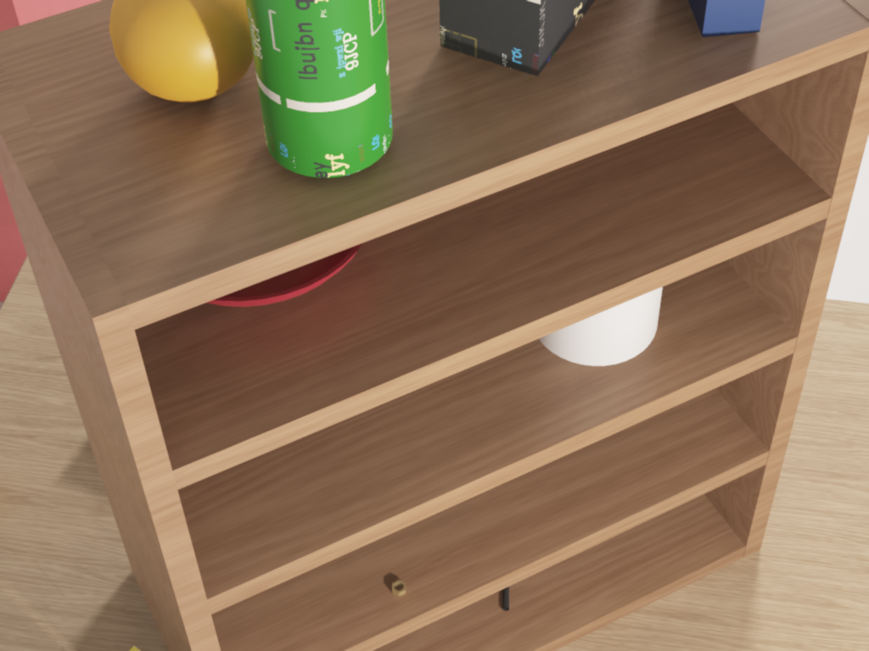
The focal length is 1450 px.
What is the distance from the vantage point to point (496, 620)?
117.6 cm

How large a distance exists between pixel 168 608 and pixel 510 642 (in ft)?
1.024

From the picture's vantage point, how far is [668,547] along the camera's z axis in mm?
1219

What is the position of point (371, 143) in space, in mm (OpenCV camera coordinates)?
(-32, -92, 733)

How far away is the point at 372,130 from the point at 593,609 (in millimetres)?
583

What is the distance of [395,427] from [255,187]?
0.278 meters

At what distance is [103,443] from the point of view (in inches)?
37.43

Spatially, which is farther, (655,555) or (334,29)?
(655,555)

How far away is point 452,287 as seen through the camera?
0.875m

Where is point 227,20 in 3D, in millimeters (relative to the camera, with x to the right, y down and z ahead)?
(-106, -157, 744)

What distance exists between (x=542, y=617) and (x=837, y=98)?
1.658 feet

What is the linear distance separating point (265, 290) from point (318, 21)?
0.243m

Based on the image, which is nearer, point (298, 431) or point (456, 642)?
point (298, 431)

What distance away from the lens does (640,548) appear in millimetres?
1219

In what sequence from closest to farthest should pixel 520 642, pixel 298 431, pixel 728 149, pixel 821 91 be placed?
pixel 298 431, pixel 821 91, pixel 728 149, pixel 520 642

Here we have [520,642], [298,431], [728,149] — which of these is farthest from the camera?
[520,642]

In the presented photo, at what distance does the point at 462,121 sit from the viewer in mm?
772

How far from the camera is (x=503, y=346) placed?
0.858 m

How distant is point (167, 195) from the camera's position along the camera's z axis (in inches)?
29.11

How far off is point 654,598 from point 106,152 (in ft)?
2.121

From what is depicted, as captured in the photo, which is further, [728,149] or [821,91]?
[728,149]

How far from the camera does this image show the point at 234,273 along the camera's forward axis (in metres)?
0.709

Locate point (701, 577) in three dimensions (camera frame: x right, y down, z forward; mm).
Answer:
(224, 212, 1217)
